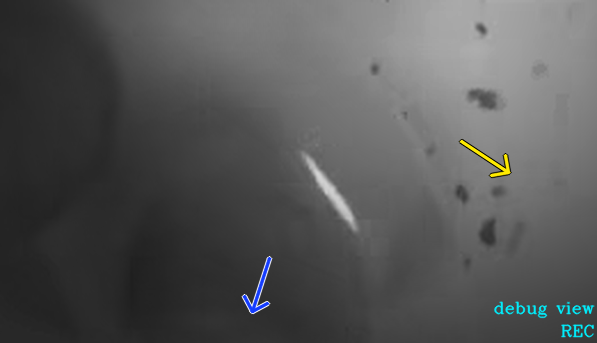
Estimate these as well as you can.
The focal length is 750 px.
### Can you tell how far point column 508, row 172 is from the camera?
32.2 cm.

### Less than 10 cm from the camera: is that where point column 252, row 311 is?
Nope.

